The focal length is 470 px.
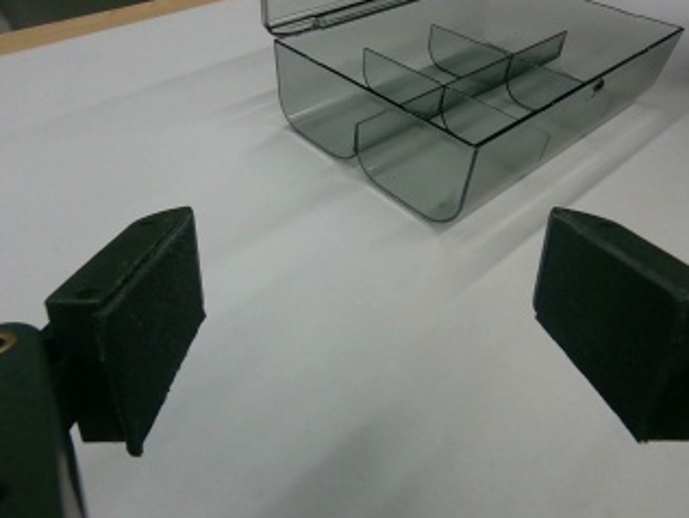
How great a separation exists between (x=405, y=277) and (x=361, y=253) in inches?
0.82

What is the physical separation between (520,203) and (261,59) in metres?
0.200

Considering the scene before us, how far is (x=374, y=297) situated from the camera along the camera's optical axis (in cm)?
17.7

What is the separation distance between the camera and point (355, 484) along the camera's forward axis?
0.130m

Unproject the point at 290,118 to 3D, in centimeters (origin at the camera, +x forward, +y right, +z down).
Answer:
(25.0, -2.9, -7.4)

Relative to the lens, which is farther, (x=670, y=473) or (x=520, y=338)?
(x=520, y=338)

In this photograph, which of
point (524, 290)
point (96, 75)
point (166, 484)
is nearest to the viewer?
point (166, 484)

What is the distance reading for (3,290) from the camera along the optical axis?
174mm

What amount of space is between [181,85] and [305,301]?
0.618ft

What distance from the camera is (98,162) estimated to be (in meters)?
0.232

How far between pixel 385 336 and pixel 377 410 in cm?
2.8

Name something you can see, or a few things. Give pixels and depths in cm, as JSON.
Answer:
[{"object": "box", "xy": [464, 96], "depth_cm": 25.4}]

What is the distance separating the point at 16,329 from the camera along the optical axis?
6.9cm

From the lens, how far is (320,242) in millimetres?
197

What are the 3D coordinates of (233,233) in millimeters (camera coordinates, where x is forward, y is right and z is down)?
(199, -47, -11)

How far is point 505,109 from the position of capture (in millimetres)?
271

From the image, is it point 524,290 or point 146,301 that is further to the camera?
point 524,290

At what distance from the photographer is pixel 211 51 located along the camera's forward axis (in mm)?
324
